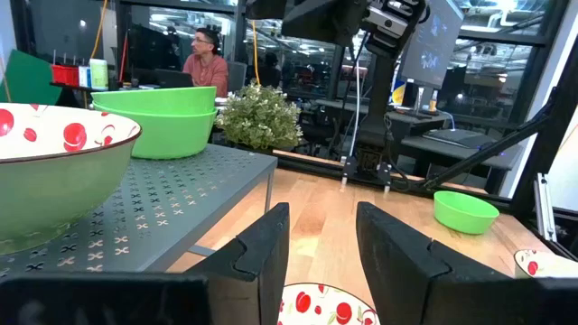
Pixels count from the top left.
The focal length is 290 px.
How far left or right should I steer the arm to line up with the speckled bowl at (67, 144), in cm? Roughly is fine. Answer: 19 centimeters to the left to line up with the speckled bowl at (67, 144).
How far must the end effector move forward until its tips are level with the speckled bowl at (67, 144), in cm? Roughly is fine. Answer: 12 centimeters ahead.
